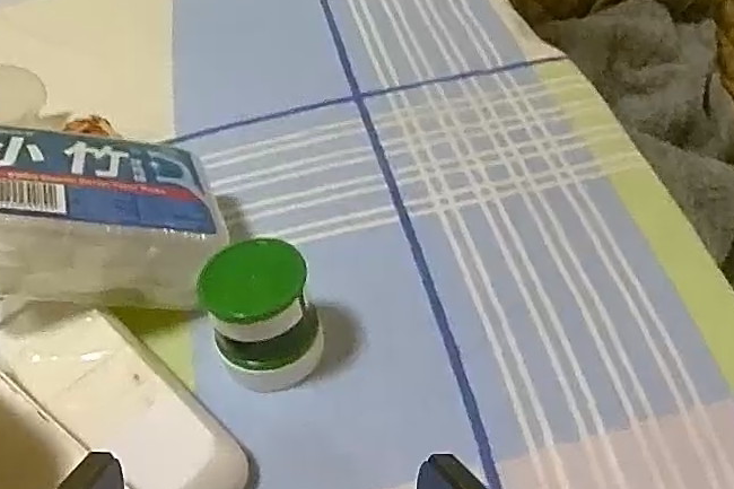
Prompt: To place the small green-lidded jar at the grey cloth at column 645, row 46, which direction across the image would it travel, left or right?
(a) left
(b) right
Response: b

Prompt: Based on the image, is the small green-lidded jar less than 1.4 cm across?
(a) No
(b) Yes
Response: a

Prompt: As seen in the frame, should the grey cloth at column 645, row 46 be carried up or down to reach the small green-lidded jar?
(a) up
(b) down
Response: b

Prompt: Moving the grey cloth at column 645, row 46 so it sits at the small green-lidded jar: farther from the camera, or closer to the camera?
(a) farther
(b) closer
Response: b

